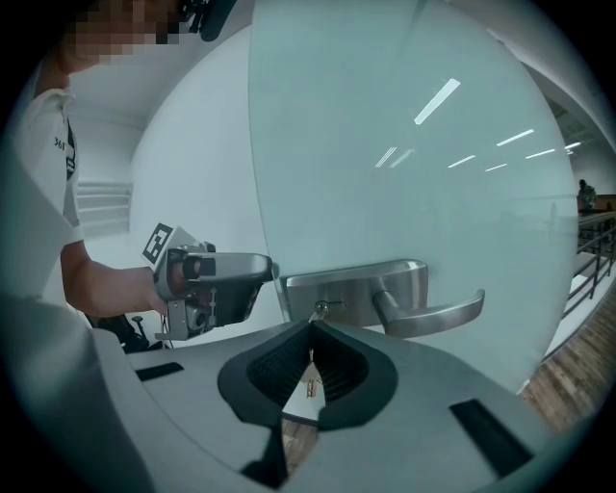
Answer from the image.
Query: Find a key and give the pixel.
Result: 318,310
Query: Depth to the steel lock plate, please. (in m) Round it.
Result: Looks like 0.15 meters.
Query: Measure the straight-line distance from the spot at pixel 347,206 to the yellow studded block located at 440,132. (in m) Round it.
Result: I don't see a yellow studded block.
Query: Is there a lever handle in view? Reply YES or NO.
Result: YES
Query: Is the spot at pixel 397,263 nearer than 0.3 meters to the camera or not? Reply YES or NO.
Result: YES
